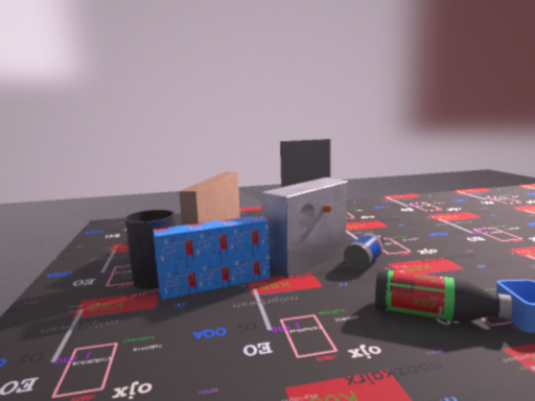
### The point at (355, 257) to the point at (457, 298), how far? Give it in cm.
~21.2 cm

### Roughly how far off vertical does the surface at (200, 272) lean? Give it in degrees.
~0°

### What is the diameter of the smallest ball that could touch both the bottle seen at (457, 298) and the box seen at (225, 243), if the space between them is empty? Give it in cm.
~18.8 cm

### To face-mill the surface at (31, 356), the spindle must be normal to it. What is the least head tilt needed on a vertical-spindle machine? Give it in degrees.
~0°

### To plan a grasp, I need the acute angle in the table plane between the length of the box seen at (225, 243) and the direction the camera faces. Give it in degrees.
~69°

